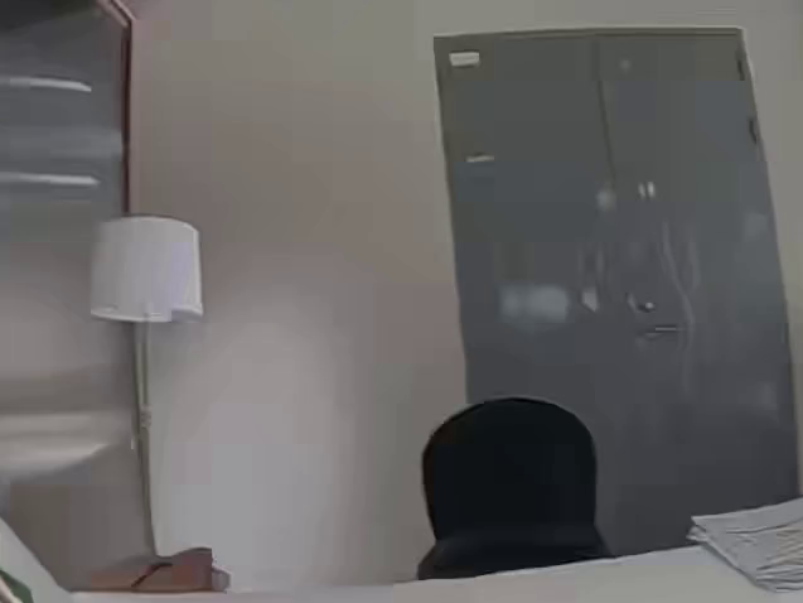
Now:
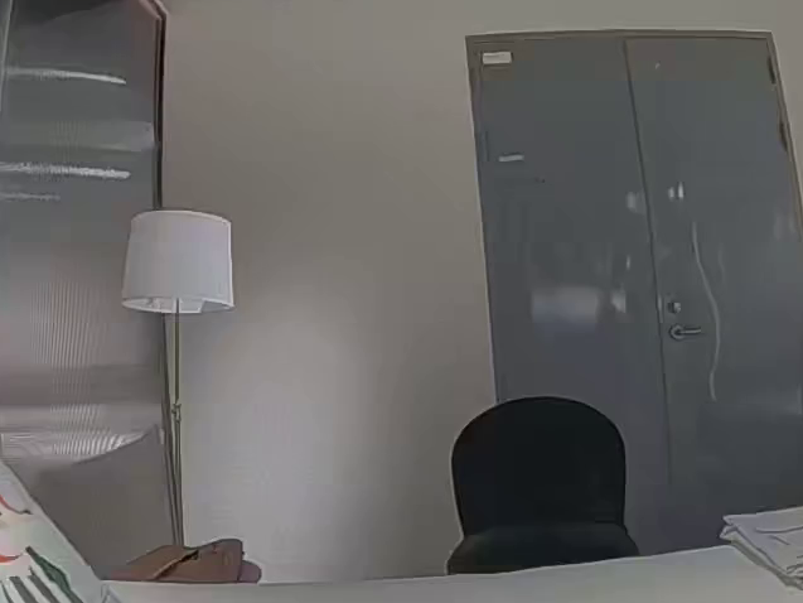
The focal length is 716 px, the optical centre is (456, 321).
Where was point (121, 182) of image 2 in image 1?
[88, 189]
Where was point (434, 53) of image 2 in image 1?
[401, 55]
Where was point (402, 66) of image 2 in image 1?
[369, 68]
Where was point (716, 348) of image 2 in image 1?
[688, 346]
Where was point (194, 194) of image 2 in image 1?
[162, 201]
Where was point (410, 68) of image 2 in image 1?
[377, 70]
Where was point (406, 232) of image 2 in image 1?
[375, 235]
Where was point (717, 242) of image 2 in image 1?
[688, 240]
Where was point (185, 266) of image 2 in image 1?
[154, 274]
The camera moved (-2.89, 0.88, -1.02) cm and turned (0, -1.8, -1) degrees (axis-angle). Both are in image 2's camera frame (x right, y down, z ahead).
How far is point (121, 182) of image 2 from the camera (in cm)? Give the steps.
In image 1: (88, 189)
Lens distortion: too large to triangulate
Depth by eye ≈ 253.1 cm
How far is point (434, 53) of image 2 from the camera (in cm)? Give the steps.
In image 1: (401, 55)
Lens distortion: too large to triangulate
Depth by eye ≈ 296.5 cm
